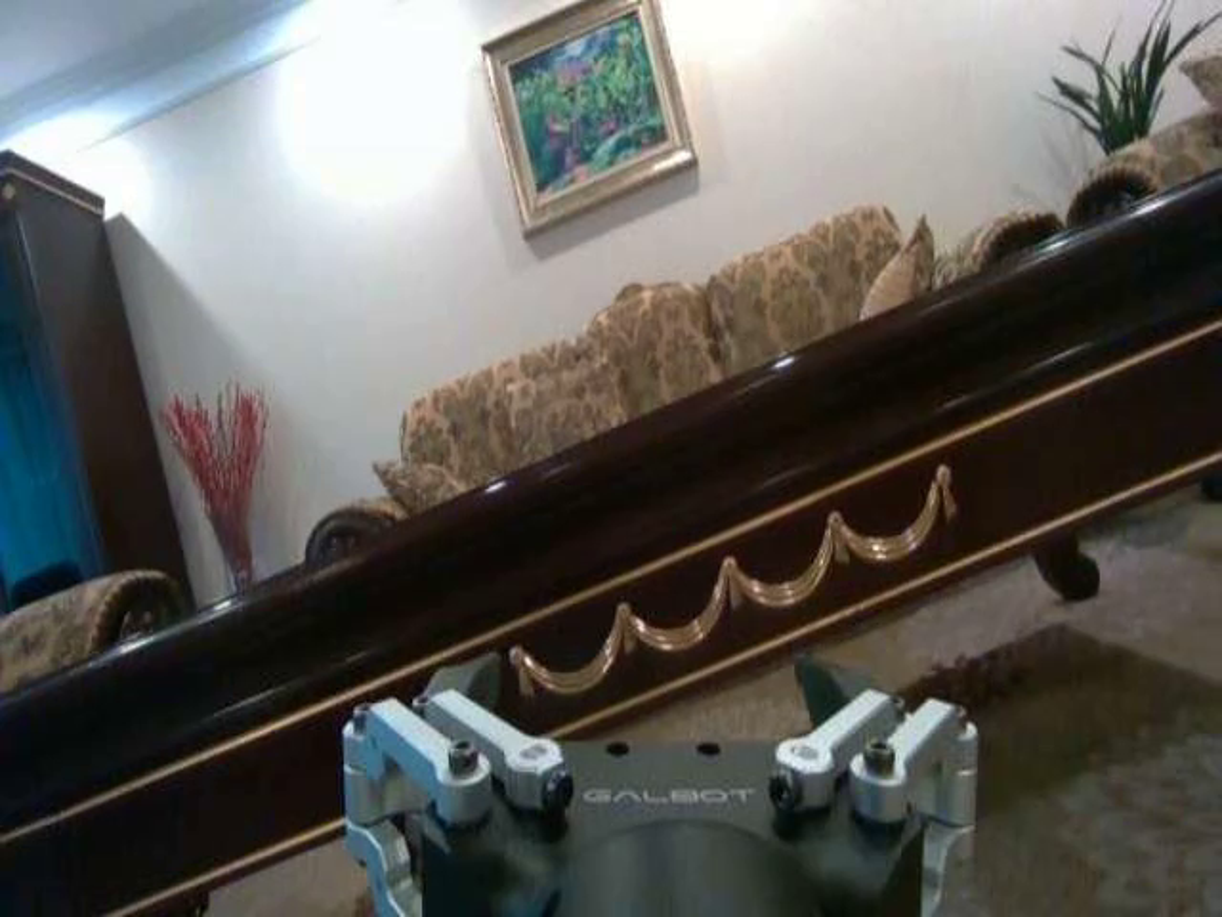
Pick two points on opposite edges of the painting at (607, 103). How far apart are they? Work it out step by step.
Physical size ≈ 77.6 cm
Endpoints: (501, 131), (677, 86)
Apparent size = sqrt((677 - 501)^2 + (131 - 86)^2) = 182 px
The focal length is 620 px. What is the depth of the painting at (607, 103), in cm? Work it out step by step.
Distance from the camera = focal length * physical size / apparent size = 620 * 77.6 / 182 = 264.4 cm
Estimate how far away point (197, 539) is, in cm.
275.1
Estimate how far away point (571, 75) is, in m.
2.685
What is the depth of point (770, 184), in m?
2.661
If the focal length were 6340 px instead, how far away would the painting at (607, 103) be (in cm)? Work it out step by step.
Distance from the camera = focal length * physical size / apparent size = 6340 * 77.6 / 182 = 2703.2 cm
